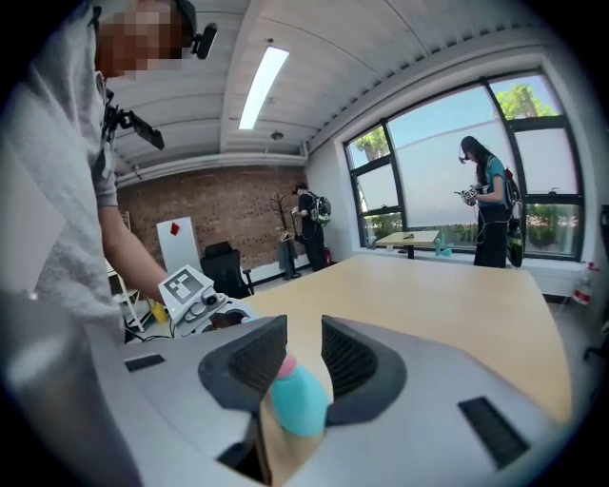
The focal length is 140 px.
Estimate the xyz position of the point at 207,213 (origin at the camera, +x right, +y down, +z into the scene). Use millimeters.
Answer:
(-1880, -614, 2460)

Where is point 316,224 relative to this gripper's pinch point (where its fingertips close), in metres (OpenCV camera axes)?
(0.202, -0.391, 2.286)

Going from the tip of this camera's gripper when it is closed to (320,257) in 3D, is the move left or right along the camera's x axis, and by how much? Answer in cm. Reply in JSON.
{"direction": "right", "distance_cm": 27.6}

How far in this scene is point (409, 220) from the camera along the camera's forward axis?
1999 mm

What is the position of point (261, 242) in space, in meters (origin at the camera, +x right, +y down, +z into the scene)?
(-0.938, -0.065, 3.023)

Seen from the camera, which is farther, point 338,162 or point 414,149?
point 338,162

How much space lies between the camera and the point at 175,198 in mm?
2123

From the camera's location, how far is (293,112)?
1.86 metres

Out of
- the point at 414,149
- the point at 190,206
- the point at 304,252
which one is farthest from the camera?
the point at 304,252

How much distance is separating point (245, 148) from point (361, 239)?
3.14 metres

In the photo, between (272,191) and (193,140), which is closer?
(193,140)

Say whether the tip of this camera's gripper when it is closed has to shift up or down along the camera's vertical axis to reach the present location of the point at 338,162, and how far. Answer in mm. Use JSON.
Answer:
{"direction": "up", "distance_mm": 1669}

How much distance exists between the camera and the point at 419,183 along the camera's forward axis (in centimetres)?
173.4

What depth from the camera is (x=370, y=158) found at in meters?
2.26

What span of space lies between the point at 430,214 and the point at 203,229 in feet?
12.75

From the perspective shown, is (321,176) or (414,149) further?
(321,176)

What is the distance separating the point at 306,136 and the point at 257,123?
3.721ft

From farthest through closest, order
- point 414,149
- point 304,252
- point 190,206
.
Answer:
point 304,252 > point 190,206 > point 414,149

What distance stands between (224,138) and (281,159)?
122.5cm

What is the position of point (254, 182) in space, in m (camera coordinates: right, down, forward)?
(-1.082, -1.358, 2.868)

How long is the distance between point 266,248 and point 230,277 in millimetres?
1444

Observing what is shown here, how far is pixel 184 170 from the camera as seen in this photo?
2.04 meters

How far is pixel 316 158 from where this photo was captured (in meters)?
3.00

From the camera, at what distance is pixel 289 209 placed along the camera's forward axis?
10.827 feet

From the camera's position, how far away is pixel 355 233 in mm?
2822

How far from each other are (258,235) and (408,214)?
2.85m

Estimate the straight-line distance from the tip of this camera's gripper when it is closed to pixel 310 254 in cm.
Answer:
239.0
